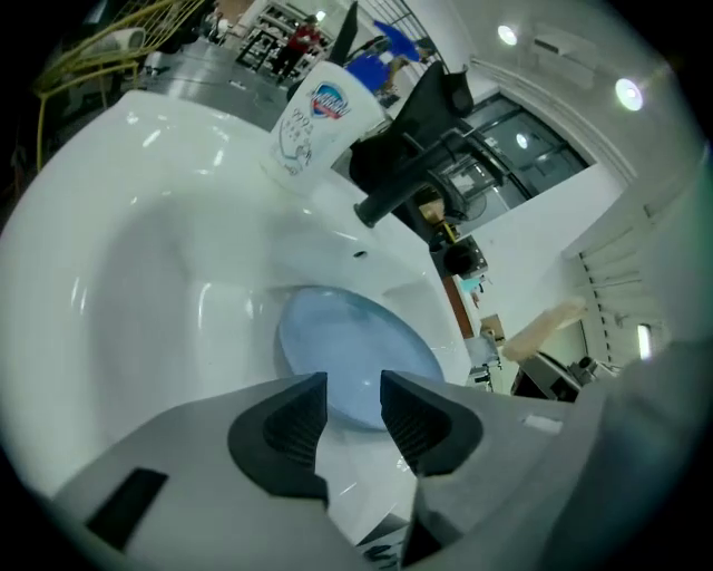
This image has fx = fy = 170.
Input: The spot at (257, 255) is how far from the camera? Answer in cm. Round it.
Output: The camera is 16 centimetres from the spot at (257, 255).
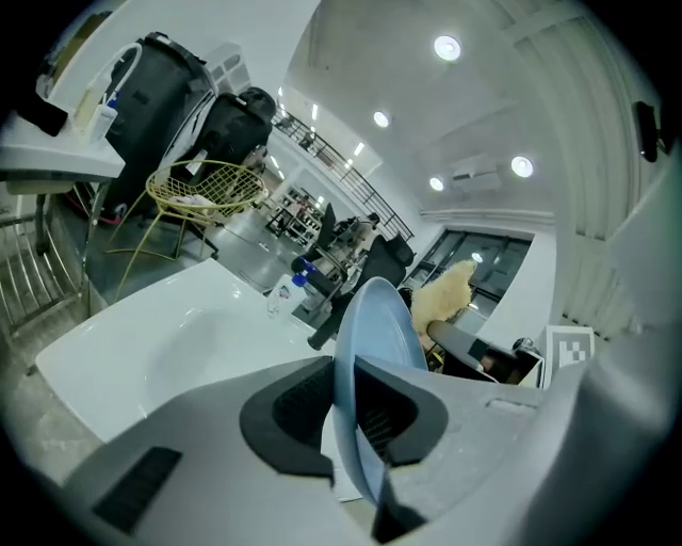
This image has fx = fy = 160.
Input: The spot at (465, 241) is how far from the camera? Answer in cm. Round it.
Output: The camera is 429 centimetres from the spot at (465, 241).
